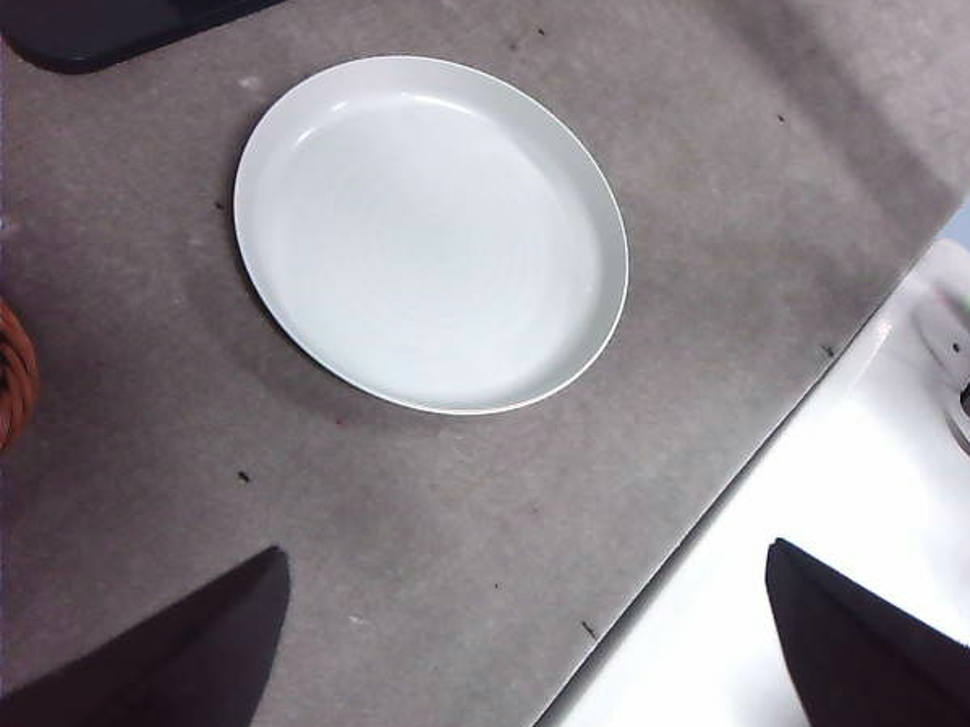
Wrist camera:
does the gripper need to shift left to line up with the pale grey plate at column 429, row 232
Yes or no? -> yes
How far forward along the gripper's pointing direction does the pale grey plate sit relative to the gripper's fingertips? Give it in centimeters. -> 25.6
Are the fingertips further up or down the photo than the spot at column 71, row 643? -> up
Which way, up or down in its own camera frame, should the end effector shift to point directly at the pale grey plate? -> up
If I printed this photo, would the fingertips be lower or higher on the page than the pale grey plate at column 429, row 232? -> lower
